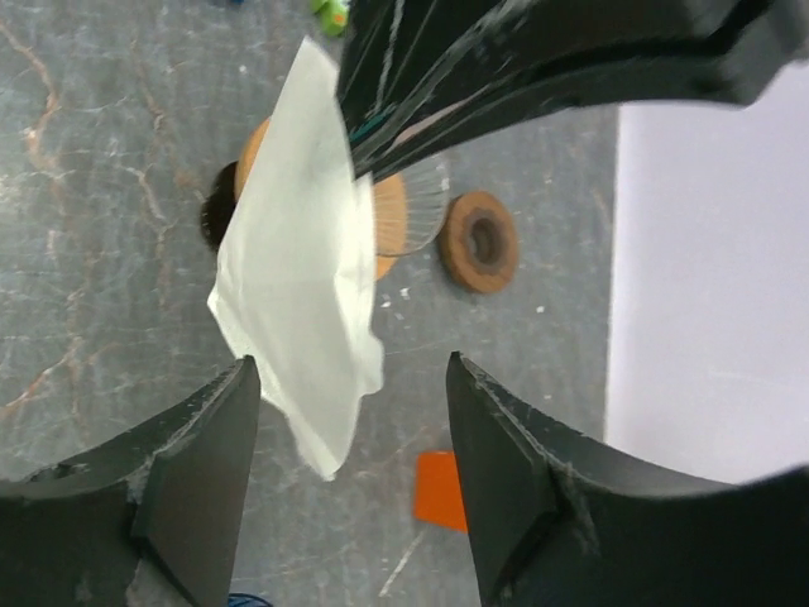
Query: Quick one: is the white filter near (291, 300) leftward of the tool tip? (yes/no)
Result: yes
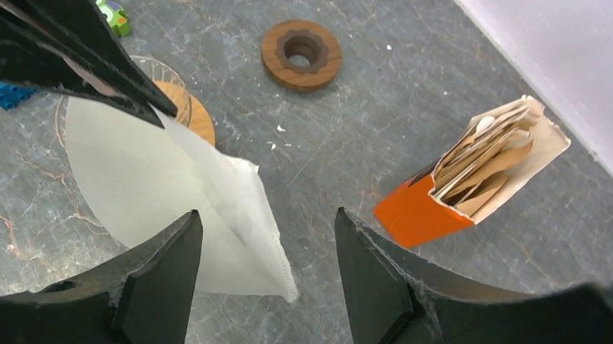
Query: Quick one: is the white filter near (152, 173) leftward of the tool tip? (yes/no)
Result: yes
